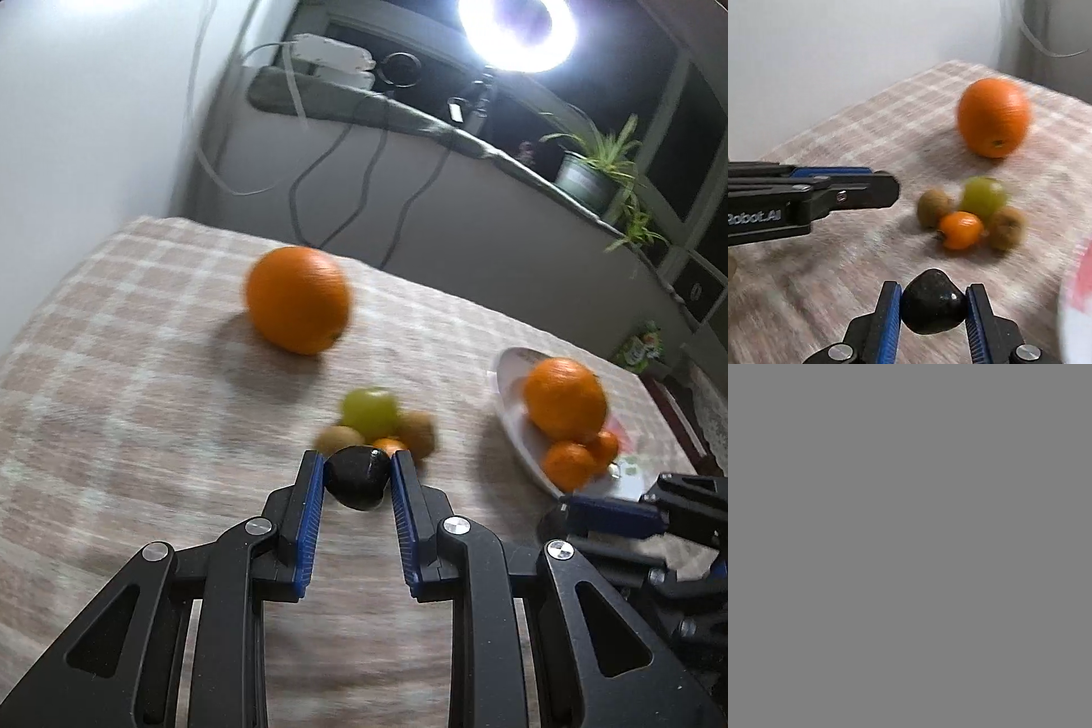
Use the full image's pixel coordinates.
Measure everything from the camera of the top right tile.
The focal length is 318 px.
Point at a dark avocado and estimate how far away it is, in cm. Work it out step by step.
Pixel: (933, 301)
Edges: (910, 282), (952, 329)
Apparent size = sqrt((952 - 910)^2 + (329 - 282)^2) = 63 px
Real size ≈ 2.4 cm
Distance = focal length * real size / apparent size = 318 * 2.4 / 63 = 12.1 cm
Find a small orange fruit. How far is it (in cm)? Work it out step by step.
Pixel: (961, 231)
Edges: (942, 236), (982, 224)
Apparent size = sqrt((982 - 942)^2 + (236 - 224)^2) = 42 px
Real size ≈ 2.7 cm
Distance = focal length * real size / apparent size = 318 * 2.7 / 42 = 20.4 cm
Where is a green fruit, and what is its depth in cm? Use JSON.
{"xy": [983, 197], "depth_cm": 20.6}
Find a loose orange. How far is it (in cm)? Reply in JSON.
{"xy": [995, 116], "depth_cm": 23.3}
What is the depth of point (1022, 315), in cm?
16.4
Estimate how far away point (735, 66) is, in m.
0.266
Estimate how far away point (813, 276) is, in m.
0.196
